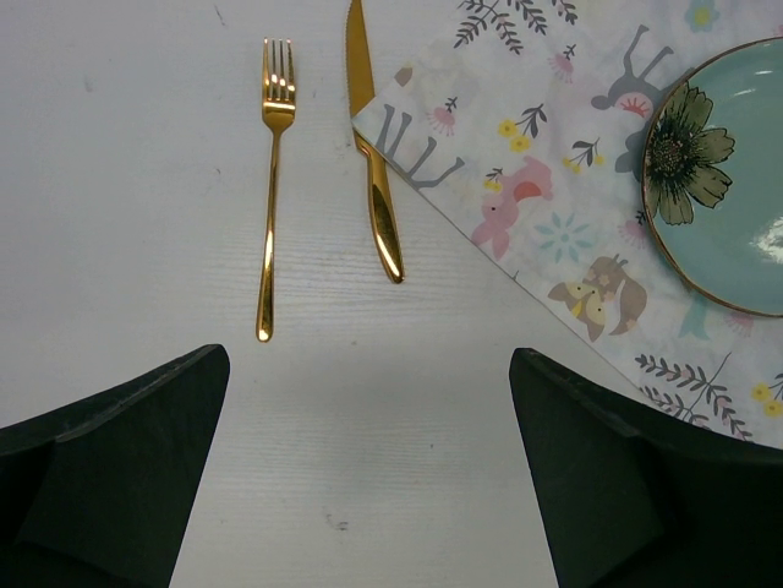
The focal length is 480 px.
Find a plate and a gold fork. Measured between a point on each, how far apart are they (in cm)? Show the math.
Plate: at (713, 153), depth: about 35.2 cm
Gold fork: at (278, 101), depth: about 34.4 cm
Difference across the image: about 32.4 cm
Depth difference = 35.2 - 34.4 = 0.8 cm
Total distance = sqrt(difference across the image^2 + depth difference^2) = sqrt(32.4^2 + 0.8^2) = 32.4 cm
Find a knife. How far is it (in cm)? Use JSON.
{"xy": [357, 49], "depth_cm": 34.8}
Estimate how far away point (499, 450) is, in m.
0.343
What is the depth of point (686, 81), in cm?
33.9
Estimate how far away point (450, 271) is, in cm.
34.7
